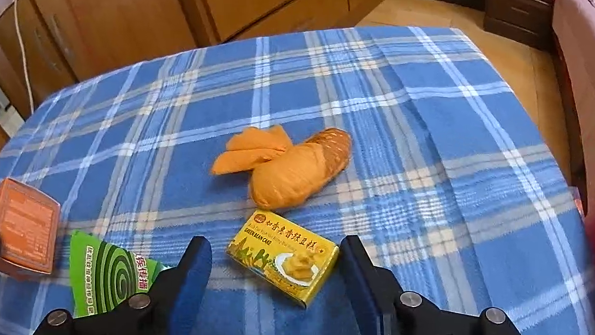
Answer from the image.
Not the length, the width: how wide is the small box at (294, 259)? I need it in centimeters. approx. 2.6cm
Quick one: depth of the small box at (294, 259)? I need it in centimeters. approx. 11.2cm
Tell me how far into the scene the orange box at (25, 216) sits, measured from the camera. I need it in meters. approx. 0.123m
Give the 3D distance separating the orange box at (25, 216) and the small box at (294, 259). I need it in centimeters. approx. 15.2cm
